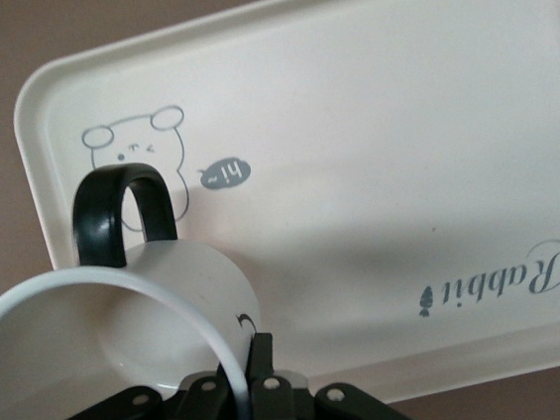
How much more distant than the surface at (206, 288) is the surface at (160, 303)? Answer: 6.5 cm.
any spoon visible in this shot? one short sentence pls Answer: No, there is no spoon in view.
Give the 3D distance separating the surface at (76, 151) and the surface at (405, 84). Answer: 18.5 cm.
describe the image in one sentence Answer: A white mug with a black handle is at the black gripper fingers, above a white tray printed with a cartoon animal and some lettering.
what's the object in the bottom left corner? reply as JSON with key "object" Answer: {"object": "white mug with a black handle"}
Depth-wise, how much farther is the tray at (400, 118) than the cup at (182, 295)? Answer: 8.4 cm.
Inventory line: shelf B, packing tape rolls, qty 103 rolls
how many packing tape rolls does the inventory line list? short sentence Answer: The inventory line lists 103 rolls of packing tape.
